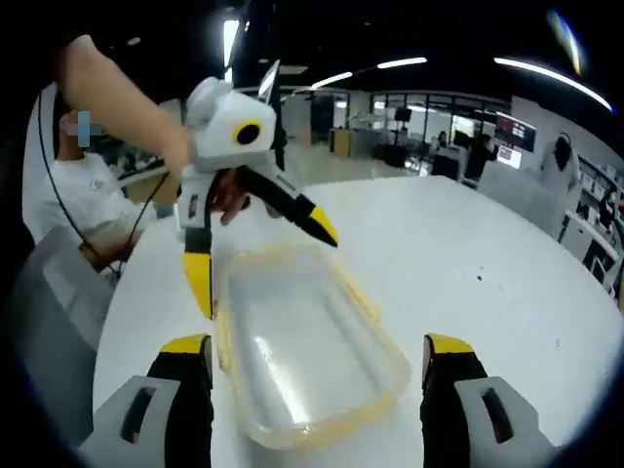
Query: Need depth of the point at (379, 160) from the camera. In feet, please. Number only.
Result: 14.9
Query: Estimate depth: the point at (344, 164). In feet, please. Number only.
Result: 13.5
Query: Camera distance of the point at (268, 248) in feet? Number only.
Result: 1.1
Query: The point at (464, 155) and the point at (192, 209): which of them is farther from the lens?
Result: point at (464, 155)
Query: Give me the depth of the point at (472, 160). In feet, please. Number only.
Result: 5.9
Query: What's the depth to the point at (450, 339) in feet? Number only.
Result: 0.3
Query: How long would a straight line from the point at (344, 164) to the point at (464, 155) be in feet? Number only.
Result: 8.6
